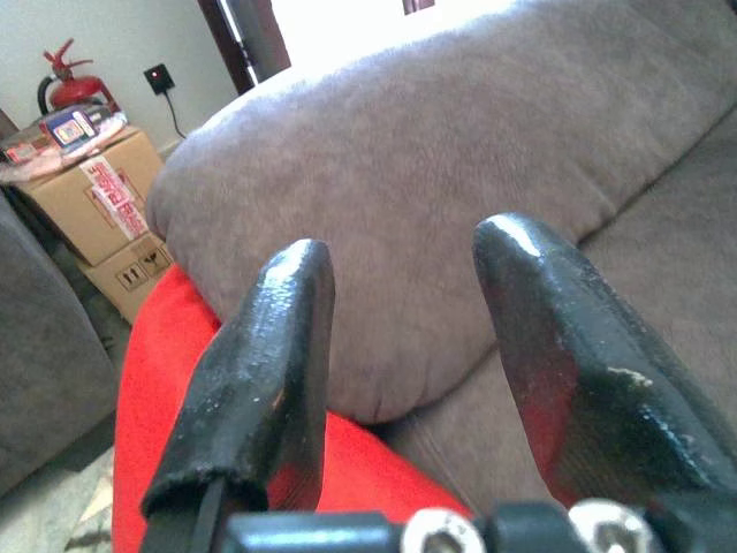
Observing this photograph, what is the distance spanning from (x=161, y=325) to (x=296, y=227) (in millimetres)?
162

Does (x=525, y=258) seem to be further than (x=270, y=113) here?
No

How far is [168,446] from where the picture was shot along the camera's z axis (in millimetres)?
60

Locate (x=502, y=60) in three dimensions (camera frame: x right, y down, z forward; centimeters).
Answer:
(10.4, -15.7, 35.1)

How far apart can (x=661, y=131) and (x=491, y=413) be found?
0.281 meters

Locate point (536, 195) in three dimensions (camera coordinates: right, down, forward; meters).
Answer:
(0.115, -0.049, 0.313)

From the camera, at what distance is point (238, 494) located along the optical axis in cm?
6.0

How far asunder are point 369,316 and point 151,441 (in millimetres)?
176

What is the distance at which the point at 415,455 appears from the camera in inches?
11.67

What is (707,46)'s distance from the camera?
16.98 inches

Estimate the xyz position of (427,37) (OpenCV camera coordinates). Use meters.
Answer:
(0.050, -0.184, 0.372)

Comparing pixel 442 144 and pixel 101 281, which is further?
pixel 101 281

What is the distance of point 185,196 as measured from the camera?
30.8cm

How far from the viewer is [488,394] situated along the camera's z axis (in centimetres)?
29.4

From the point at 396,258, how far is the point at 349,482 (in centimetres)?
12.3

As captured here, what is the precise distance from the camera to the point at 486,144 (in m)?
0.312

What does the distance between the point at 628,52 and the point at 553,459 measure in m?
0.428

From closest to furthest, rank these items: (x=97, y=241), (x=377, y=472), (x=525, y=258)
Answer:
(x=525, y=258) → (x=377, y=472) → (x=97, y=241)

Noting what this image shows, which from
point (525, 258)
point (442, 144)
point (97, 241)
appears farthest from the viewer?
point (97, 241)

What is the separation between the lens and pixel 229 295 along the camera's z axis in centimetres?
28.6

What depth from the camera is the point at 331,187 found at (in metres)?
0.285

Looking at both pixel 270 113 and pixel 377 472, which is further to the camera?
pixel 270 113

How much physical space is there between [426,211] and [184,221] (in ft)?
0.516
